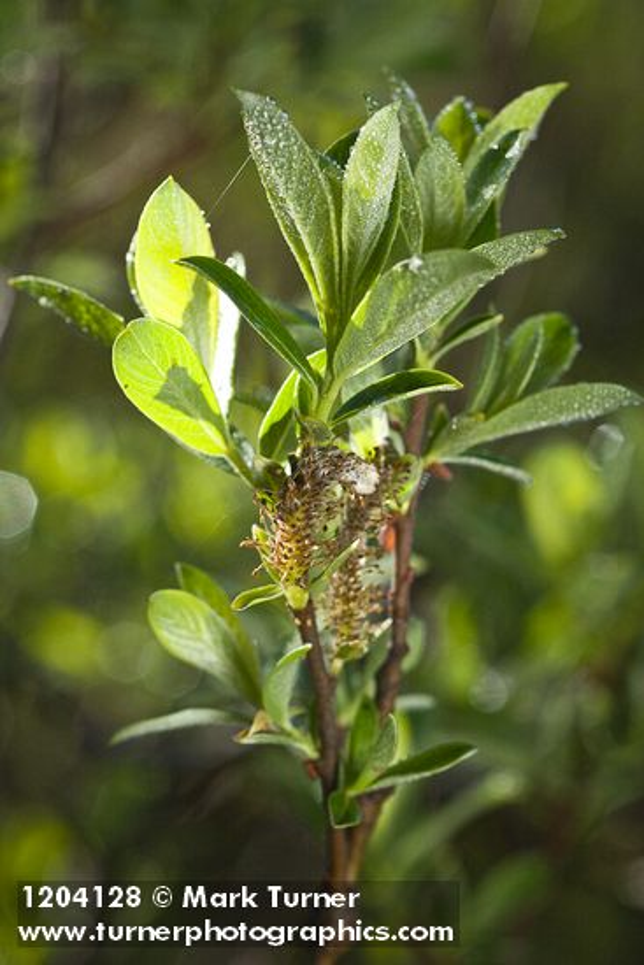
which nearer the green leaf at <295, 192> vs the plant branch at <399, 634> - The green leaf.
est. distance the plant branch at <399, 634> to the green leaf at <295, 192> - 7.4 cm.
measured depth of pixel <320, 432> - 25.2 cm.
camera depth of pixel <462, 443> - 27.9 cm.
